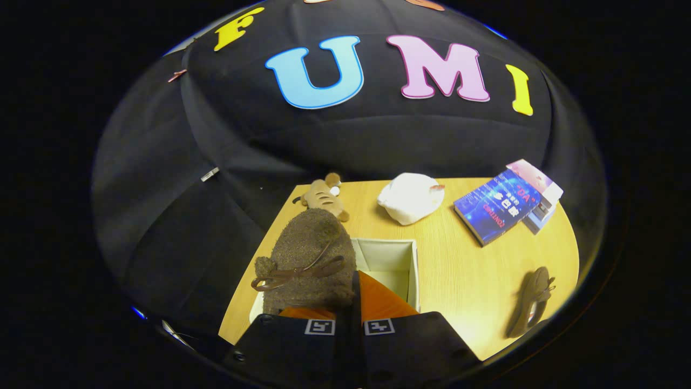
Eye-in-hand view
**Estimate the distance from the camera to the spot at <433, 125>. I need it in cm.**
52.7

**Quick one: depth of the white plush @ <410, 199>, in cm?**
41.5

**Based on this photo, what's the distance between the small striped plush animal @ <324, 197> and the white plush @ <410, 199>, in cm?**
26.8

**Would the small striped plush animal @ <324, 197> be farther from the viewpoint than the spot at <264, 168>? Reply YES or NO.**
NO

**Is it the case that the wooden table @ <459, 269> is closer to the camera than the spot at <446, 250>? Reply YES or NO.**
YES

**Is the distance from the camera to the blue book @ <498, 209> smaller than the distance from the camera to the spot at <420, 303>? Reply YES or NO.**
NO

**distance from camera to the spot at <433, 165>, in cm?**
65.0

